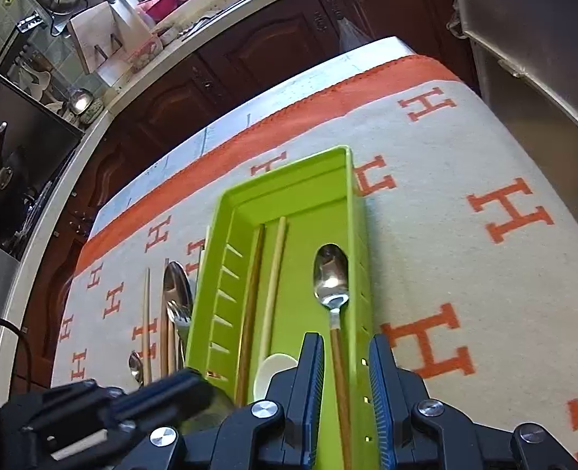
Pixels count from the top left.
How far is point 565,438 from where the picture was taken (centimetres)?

9.8 cm.

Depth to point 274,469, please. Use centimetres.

Approximately 6.2 cm.

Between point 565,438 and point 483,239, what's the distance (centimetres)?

Approximately 13.2 cm.

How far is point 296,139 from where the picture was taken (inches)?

It's about 14.1 in away.

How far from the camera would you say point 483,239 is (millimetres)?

185 mm from the camera.

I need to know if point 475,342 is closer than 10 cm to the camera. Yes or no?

No

